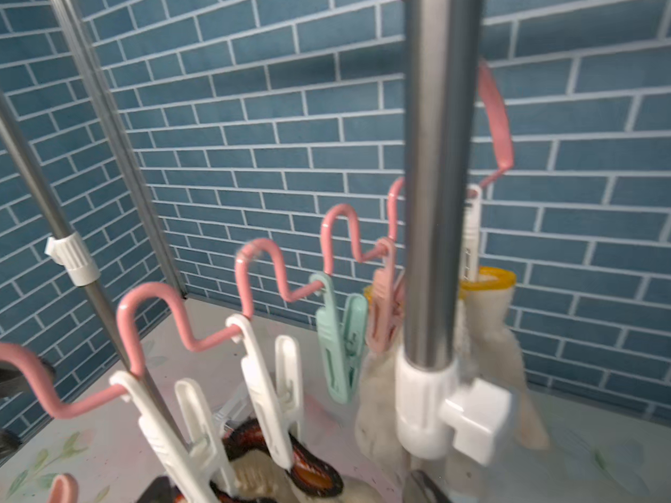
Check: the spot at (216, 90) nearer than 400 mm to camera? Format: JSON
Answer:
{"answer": false}
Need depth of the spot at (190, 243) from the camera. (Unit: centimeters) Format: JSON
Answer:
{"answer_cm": 89.1}
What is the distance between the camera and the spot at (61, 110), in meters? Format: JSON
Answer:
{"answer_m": 0.681}
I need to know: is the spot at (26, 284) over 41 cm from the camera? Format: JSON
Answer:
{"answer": true}
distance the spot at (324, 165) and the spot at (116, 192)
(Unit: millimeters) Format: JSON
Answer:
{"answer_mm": 536}
